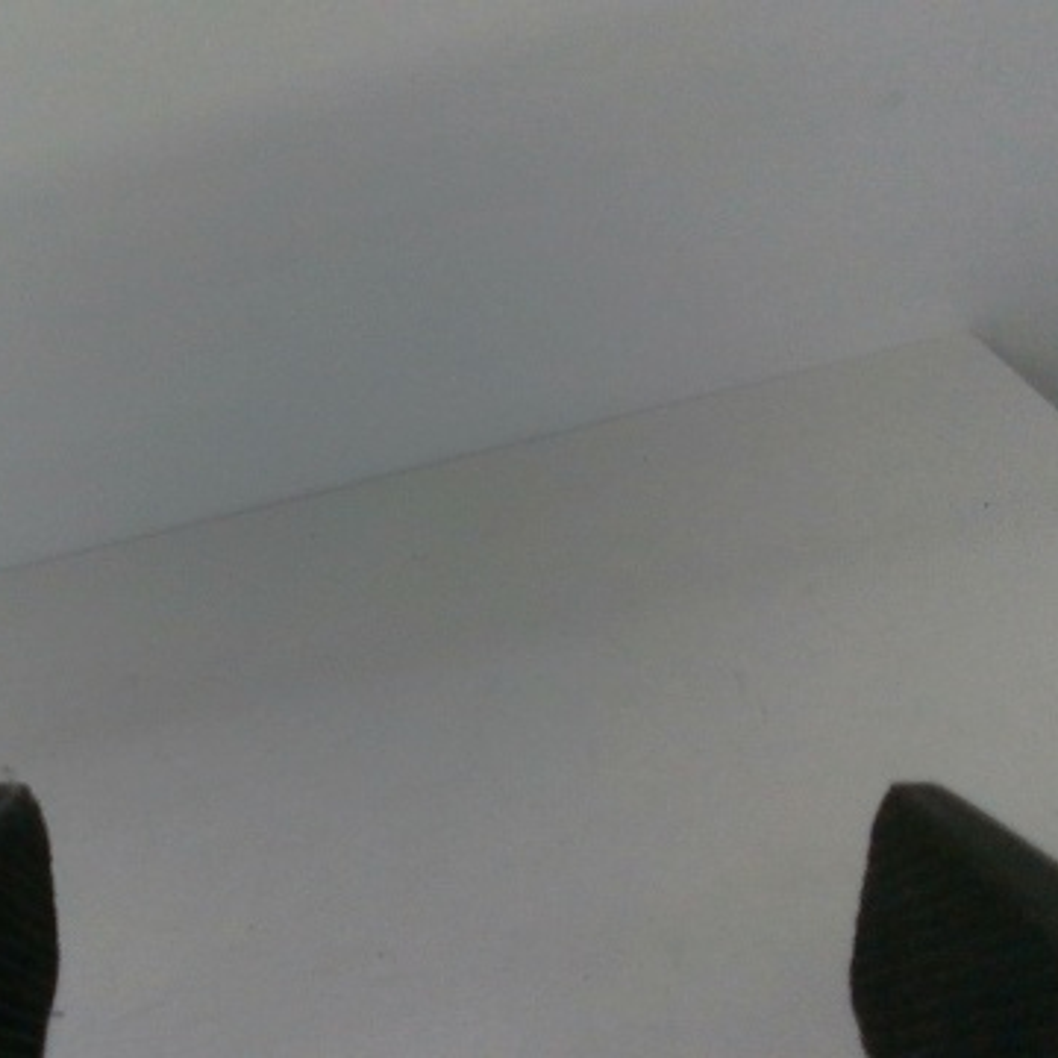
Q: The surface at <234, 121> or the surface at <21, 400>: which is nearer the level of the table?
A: the surface at <21, 400>
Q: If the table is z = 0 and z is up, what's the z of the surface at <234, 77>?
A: 20.3 cm
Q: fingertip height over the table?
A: 18.2 cm
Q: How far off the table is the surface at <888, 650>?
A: 0.0 cm
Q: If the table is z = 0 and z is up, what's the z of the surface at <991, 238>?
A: 4.3 cm
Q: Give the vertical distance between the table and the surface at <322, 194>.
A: 14.5 cm
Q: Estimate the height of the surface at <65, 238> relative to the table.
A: 15.7 cm
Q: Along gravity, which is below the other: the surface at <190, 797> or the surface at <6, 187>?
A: the surface at <190, 797>
